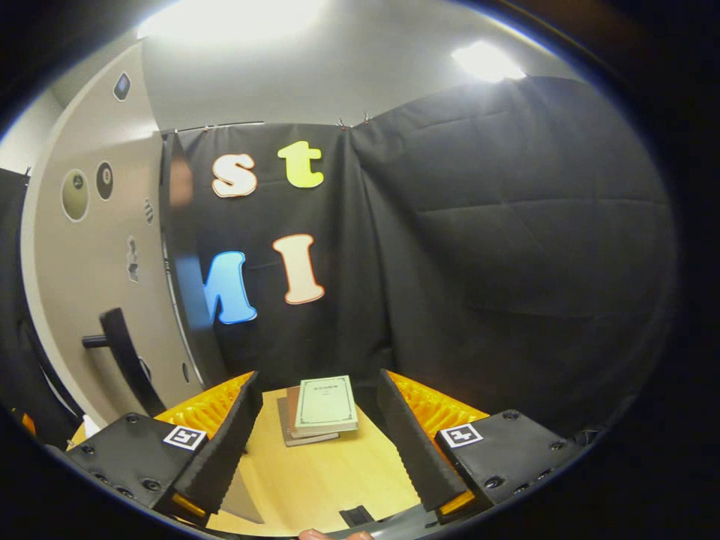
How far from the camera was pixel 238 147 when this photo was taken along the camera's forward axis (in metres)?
0.845

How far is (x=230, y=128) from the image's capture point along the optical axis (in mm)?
817

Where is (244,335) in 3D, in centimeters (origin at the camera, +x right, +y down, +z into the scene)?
(-44.6, 29.4, 82.6)

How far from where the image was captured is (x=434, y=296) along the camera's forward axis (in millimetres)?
844

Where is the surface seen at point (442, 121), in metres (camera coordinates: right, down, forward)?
(0.355, -0.651, 0.732)

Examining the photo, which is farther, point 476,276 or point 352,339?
point 352,339

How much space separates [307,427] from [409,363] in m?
0.522

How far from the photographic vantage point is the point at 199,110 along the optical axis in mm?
769

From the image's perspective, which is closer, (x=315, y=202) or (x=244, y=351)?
(x=244, y=351)

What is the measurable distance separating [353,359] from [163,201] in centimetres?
100.8

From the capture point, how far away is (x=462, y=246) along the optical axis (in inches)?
29.59

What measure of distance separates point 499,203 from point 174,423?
2.788ft

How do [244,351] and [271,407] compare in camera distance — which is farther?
[244,351]

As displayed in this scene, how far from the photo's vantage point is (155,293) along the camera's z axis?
0.830ft

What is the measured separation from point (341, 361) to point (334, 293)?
0.362 m

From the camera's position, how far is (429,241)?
842 mm

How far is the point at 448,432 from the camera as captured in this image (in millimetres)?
69
